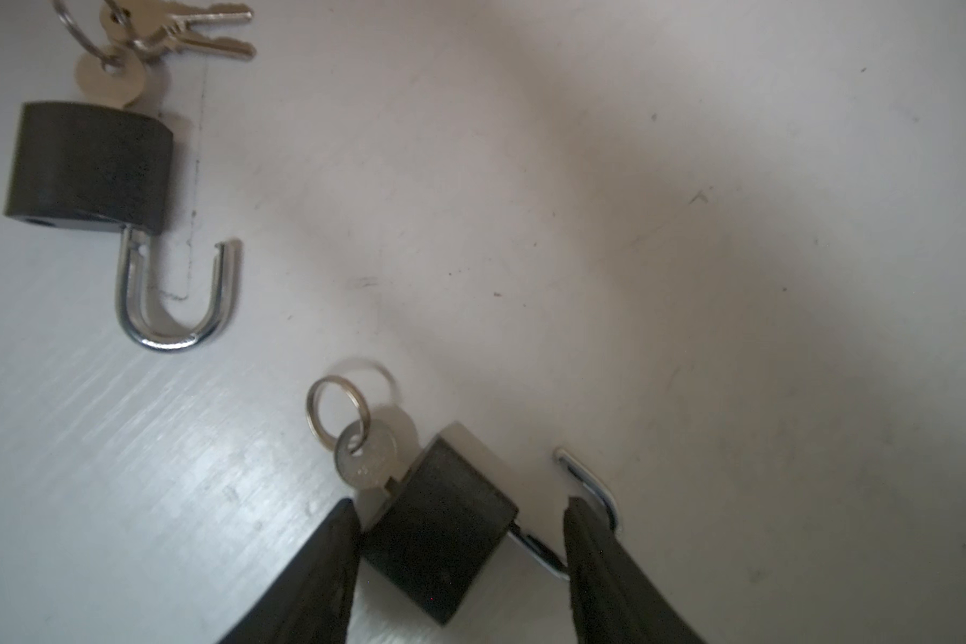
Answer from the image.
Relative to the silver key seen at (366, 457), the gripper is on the right.
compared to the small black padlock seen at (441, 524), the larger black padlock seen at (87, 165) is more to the left in this shot.
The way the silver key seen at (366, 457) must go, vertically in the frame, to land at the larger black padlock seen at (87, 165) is up.
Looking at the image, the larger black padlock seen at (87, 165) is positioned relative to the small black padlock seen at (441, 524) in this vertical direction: up.
